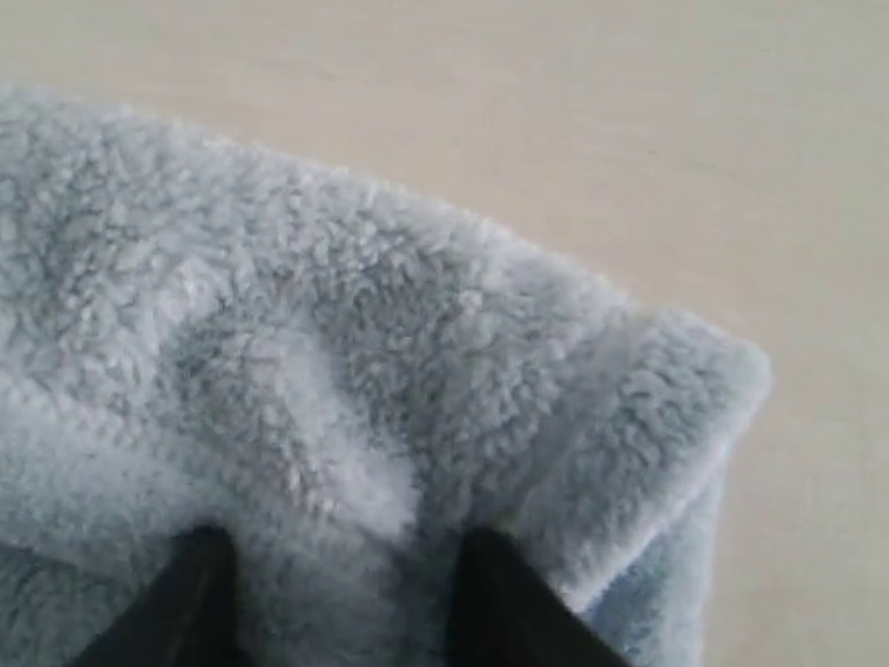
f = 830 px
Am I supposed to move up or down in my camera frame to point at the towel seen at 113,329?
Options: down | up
up
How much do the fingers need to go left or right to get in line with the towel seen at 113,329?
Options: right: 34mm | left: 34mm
left: 34mm
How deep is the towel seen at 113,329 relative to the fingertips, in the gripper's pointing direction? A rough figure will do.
14mm
